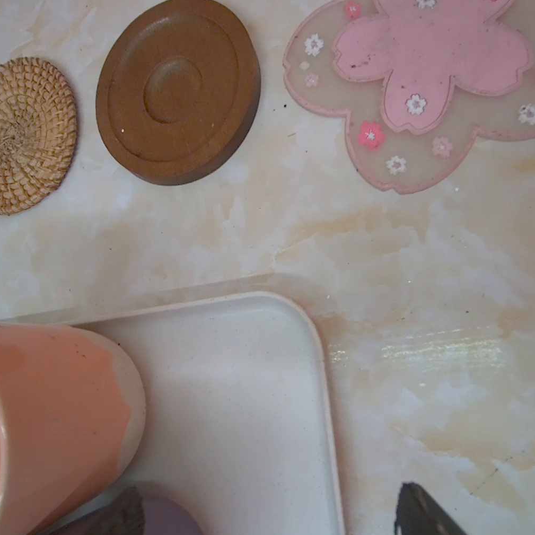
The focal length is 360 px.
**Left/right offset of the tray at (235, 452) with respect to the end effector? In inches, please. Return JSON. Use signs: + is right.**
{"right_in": -0.7}

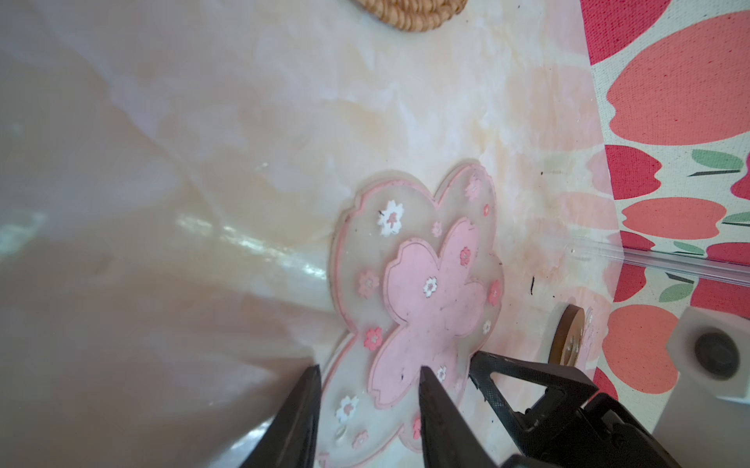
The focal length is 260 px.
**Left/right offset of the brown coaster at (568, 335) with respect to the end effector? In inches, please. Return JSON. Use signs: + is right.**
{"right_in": 9.5}

